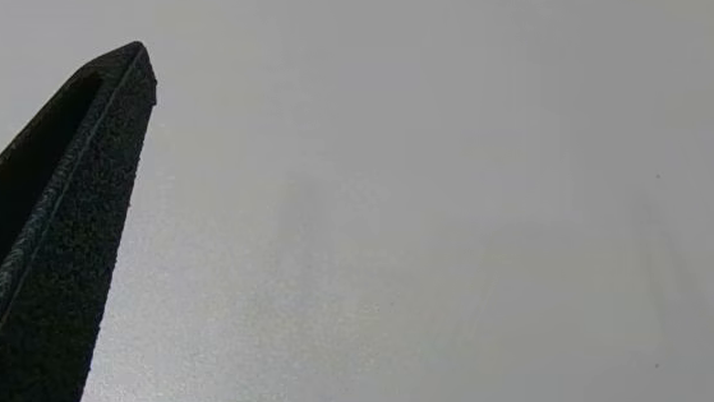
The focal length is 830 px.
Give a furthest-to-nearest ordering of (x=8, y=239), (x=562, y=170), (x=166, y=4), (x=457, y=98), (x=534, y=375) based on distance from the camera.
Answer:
(x=166, y=4), (x=457, y=98), (x=562, y=170), (x=534, y=375), (x=8, y=239)

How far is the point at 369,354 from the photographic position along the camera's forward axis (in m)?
0.242

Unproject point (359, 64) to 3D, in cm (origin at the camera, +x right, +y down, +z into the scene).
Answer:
(0.1, -5.3, 31.5)

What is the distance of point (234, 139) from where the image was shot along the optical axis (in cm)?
29.2

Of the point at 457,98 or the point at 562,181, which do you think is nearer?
the point at 562,181

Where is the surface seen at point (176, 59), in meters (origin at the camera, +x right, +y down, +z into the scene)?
(-0.069, -0.055, 0.317)

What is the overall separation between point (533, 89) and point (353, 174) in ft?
0.257

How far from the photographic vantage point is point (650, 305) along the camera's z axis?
0.819 ft

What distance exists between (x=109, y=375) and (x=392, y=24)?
17.0 cm

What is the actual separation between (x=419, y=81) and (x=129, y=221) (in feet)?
0.378

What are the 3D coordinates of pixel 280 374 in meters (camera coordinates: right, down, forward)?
(-0.021, 0.047, 0.239)

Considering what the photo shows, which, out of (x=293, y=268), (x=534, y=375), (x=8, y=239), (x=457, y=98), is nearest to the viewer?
(x=8, y=239)

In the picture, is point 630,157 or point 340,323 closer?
point 340,323

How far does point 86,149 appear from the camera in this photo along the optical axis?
100mm

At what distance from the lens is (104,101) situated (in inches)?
4.18

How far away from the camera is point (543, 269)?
258mm

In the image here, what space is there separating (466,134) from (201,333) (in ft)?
0.371

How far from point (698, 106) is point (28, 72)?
0.827 ft

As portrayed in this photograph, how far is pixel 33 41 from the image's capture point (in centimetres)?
32.5

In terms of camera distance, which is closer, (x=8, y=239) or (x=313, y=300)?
(x=8, y=239)

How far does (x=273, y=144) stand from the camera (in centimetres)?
29.1

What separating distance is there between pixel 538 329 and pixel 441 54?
0.397ft

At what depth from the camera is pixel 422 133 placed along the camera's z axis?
29.4 centimetres
